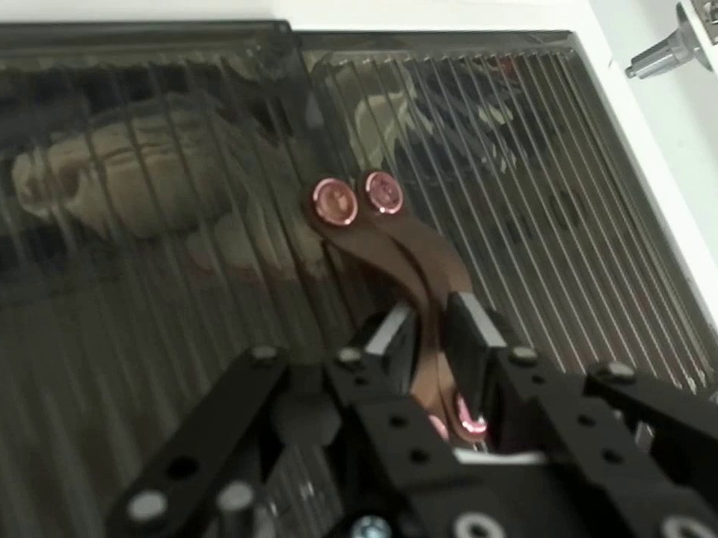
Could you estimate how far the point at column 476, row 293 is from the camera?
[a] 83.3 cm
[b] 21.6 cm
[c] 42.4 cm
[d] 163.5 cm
b
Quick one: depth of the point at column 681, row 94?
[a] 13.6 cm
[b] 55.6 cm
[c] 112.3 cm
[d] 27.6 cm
c
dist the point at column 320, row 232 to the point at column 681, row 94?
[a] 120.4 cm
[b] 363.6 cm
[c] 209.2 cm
a
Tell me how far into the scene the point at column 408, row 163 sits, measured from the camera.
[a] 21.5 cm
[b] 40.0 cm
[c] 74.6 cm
a
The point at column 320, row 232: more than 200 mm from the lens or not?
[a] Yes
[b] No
b
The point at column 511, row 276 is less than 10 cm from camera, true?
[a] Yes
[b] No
b
